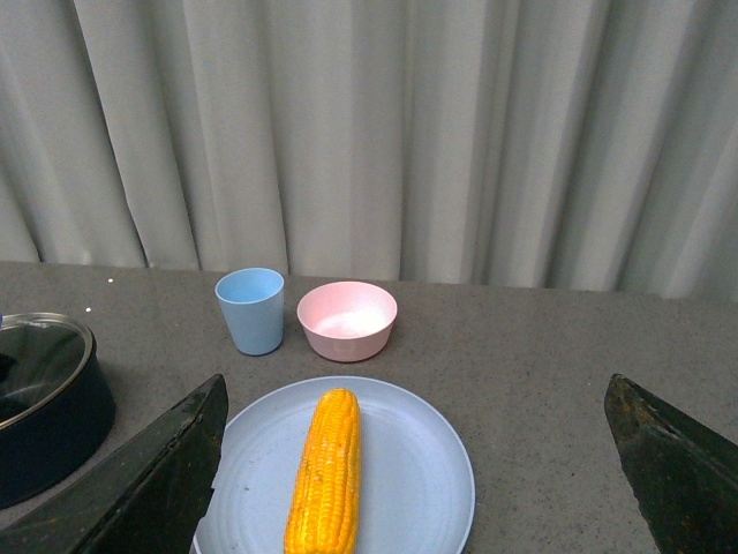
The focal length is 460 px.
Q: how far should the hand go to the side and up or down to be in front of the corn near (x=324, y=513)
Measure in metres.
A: left 0.040 m, down 0.231 m
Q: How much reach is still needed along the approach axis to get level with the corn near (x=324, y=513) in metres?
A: 0.121 m
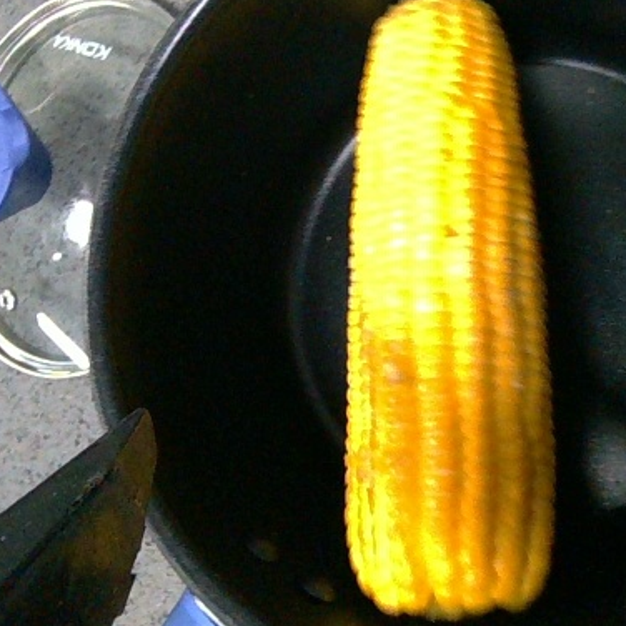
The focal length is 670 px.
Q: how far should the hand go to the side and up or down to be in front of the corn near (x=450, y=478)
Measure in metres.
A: right 0.012 m, down 0.045 m
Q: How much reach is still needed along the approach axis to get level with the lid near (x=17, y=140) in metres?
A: 0.156 m
